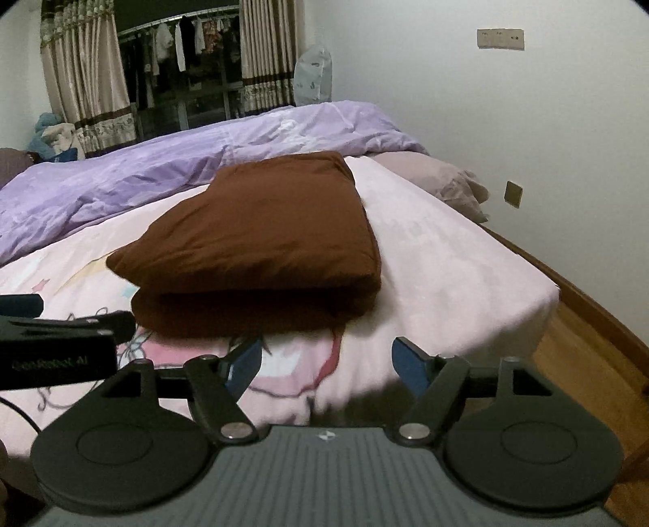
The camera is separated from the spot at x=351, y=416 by 0.198 meters.
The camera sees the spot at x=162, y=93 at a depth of 2.458 meters.
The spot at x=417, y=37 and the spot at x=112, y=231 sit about 1.568 meters from each other.
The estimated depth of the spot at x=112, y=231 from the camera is 0.520 meters.
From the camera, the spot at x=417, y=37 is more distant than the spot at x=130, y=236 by 0.656 meters.
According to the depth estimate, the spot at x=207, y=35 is 2.217 meters from the camera.
